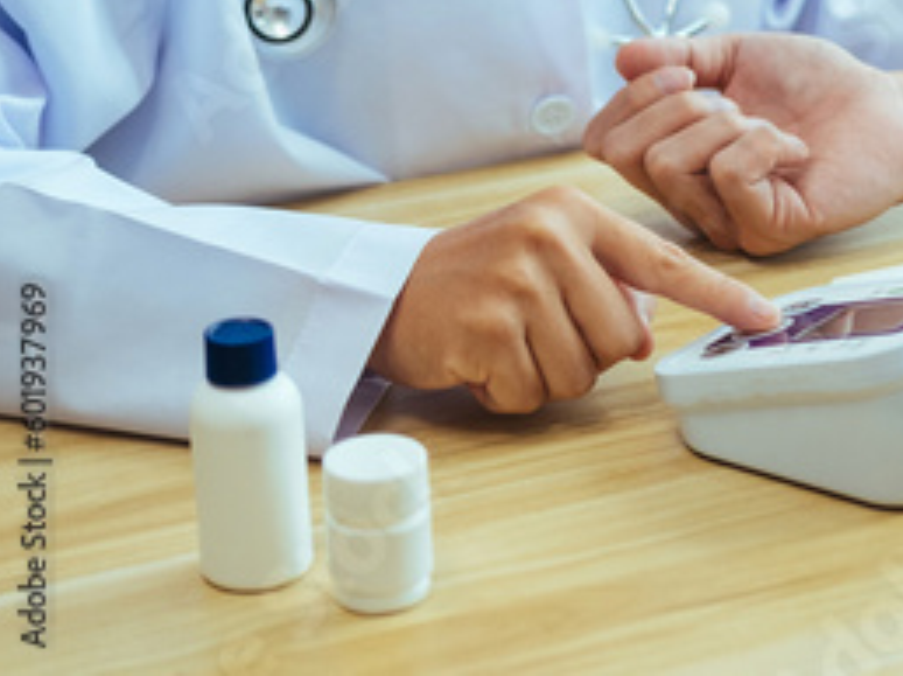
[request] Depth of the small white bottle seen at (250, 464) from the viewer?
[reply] Around 1040 millimeters.
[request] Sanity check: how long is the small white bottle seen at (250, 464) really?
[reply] It's about 89 millimeters long.
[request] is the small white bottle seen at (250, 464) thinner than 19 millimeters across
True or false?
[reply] False
